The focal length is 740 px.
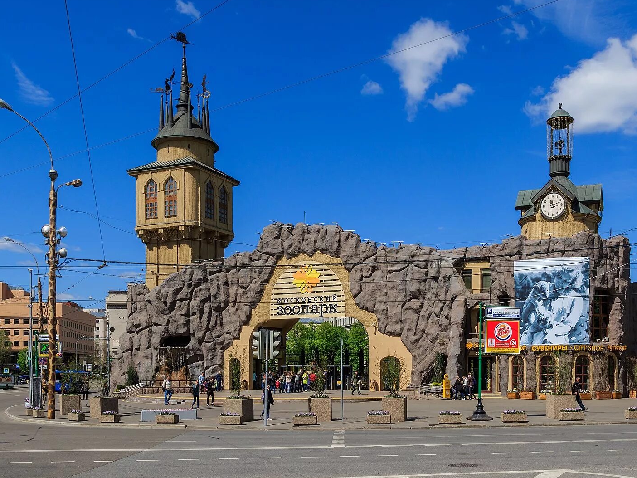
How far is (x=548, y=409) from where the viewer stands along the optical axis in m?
29.3

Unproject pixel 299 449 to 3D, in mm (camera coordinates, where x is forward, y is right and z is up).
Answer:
(19241, -495, -5412)

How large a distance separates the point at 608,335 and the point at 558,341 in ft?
11.0

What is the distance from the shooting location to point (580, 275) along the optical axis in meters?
44.1

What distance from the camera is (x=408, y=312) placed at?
50.2 metres

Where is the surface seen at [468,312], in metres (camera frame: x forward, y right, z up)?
(48.87, 9.92, -4.88)

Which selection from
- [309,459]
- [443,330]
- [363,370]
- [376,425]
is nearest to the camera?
[309,459]

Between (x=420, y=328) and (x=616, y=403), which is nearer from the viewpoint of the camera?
(x=616, y=403)

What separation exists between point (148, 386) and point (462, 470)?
42.3 m

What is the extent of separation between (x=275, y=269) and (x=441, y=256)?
12.4 m

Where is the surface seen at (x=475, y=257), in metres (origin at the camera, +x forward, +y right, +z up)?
(49.69, 10.59, -1.27)

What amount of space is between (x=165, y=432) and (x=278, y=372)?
3436 centimetres

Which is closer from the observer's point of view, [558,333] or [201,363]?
[558,333]

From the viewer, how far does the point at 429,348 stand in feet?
161

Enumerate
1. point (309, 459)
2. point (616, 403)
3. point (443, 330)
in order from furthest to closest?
point (443, 330)
point (616, 403)
point (309, 459)

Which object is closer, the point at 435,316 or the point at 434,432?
the point at 434,432

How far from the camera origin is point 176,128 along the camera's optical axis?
60067mm

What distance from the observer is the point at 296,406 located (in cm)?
4185

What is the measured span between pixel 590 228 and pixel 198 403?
30957 mm

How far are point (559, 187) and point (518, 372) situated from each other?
13585 millimetres

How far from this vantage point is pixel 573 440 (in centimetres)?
2066

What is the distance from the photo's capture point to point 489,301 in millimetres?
47519

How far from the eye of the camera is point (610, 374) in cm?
4453
